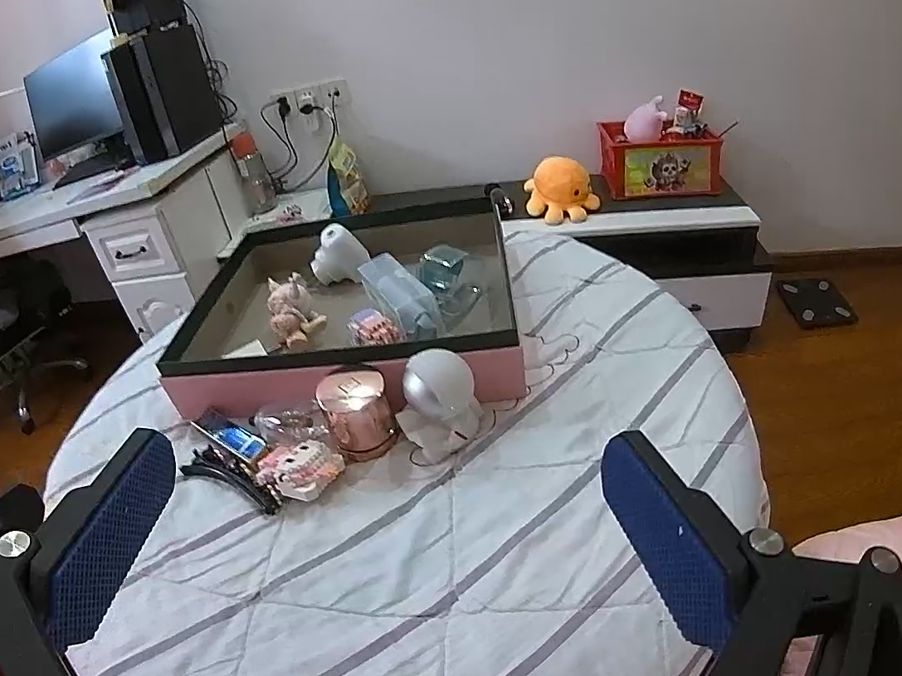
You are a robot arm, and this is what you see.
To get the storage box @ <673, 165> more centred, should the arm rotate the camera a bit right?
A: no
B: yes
B

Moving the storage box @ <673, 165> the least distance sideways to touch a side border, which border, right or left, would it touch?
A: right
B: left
A

